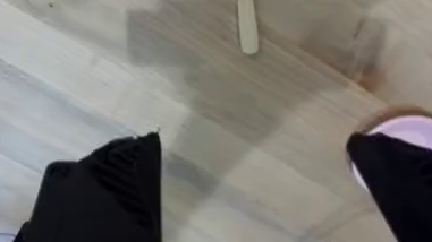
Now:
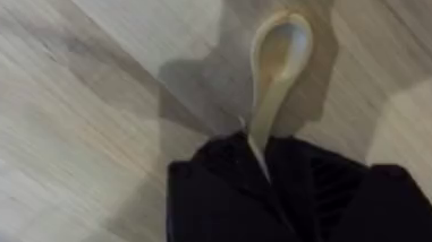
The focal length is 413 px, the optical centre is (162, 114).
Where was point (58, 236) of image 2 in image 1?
[139, 111]
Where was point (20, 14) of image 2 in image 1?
out of view
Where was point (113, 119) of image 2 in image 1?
[154, 1]
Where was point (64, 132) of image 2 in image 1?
[126, 20]
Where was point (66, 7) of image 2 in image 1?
out of view
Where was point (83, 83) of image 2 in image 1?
out of view
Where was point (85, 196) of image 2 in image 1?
[150, 70]
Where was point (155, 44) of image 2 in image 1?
out of view
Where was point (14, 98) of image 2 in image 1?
[92, 1]
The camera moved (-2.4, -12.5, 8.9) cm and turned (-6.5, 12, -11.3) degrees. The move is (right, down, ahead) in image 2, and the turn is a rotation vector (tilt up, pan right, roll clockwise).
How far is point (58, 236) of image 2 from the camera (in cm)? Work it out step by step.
Same point in image 1: (139, 111)
Lens distortion: small
Corrected for the turn = (139, 111) rotated by (6.5, -12, 11.3) degrees = (56, 50)
Parallax in y = 50 - 236 = -186 px
Pixels from centre = 50 - 114 = -64 px
Depth = (focal length * move down - pixels from centre * move ahead) / parallax = (413 * (-12.5) - (-64) * 8.9) / (-186) = (-5162.5 - (-569.6)) / (-186) = -4592.9 / (-186) = 24.7 cm
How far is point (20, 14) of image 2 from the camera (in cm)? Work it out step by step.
Same point in image 1: out of view, so can't triangulate
Estimated depth ~ 16.7 cm
